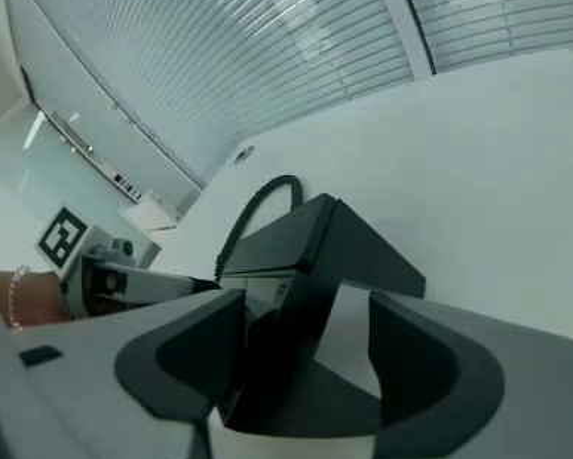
Point column 205, row 106 is at a depth of 25.1 inches.
The range from the camera to point column 419, row 263 is 6.8 inches.
The depth at point column 305, row 76 is 17.0 inches.
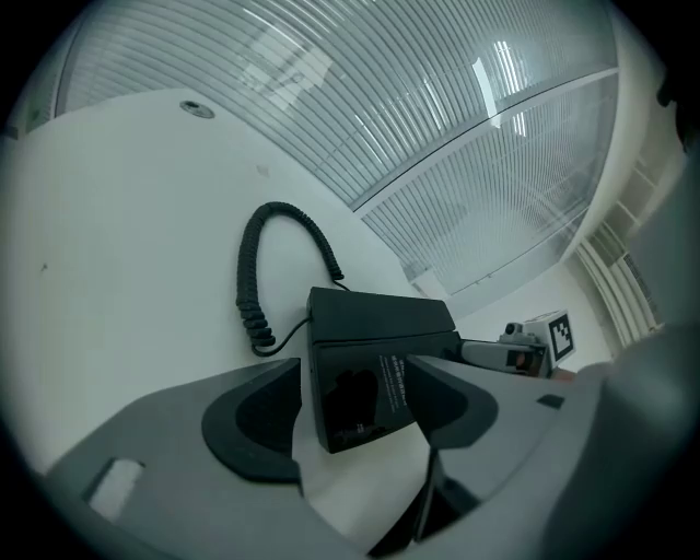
Point column 468, row 147 is at a depth of 14.2 inches.
The range from the camera to point column 218, row 300 is 4.2 inches.
The depth at point column 266, row 269 is 5.8 inches.
